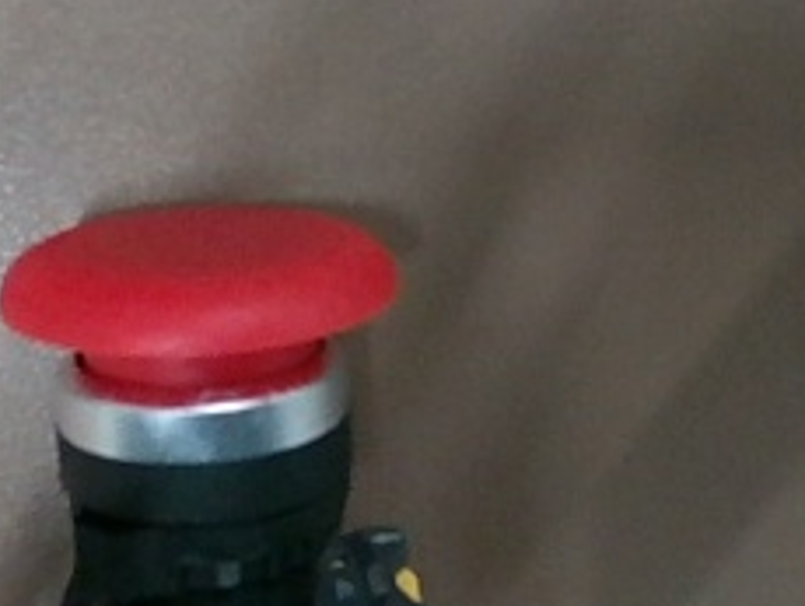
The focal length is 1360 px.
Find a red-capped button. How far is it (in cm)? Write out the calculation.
Position in the image: (187, 303)
Edge pixels: (1, 304), (390, 304)
Size in pixels = 390 − 1 = 389 px
True size ≈ 3.6 cm
Distance = focal length × true size / size in pixels = 1360 × 3.6 / 389 = 12.6 cm
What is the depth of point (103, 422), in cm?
12.5
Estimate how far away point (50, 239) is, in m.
0.14
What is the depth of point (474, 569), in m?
0.16
